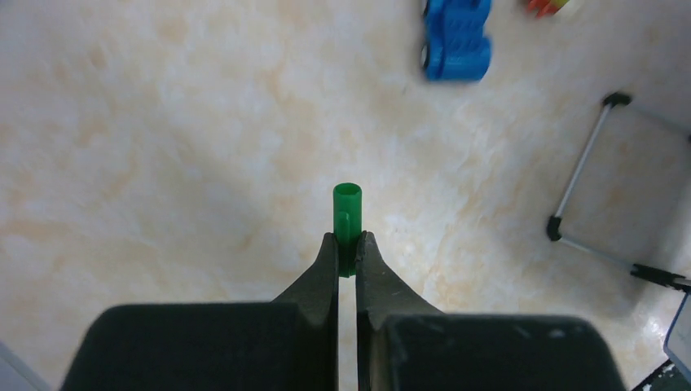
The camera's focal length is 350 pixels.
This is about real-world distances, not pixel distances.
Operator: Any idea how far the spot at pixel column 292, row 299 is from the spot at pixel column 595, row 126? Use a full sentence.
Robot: The segment joining the spot at pixel column 292, row 299 and the spot at pixel column 595, row 126 has a length of 0.382 m.
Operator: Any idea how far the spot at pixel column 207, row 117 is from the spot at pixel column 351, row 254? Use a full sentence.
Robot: The segment joining the spot at pixel column 207, row 117 and the spot at pixel column 351, row 254 has a length of 0.271 m.
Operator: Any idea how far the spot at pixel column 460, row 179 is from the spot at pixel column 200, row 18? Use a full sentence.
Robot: The segment joining the spot at pixel column 460, row 179 and the spot at pixel column 200, row 18 has a length of 0.292 m.
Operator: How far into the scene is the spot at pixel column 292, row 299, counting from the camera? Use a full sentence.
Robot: Looking through the camera, the spot at pixel column 292, row 299 is about 0.082 m away.
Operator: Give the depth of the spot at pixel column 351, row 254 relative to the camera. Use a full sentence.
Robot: In camera coordinates, the spot at pixel column 351, row 254 has a depth of 0.119 m.
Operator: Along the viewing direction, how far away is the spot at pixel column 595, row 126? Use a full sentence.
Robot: From where the picture was taken, the spot at pixel column 595, row 126 is about 0.348 m away.
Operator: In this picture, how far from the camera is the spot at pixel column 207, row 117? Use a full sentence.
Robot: The z-distance from the camera to the spot at pixel column 207, row 117 is 0.334 m.
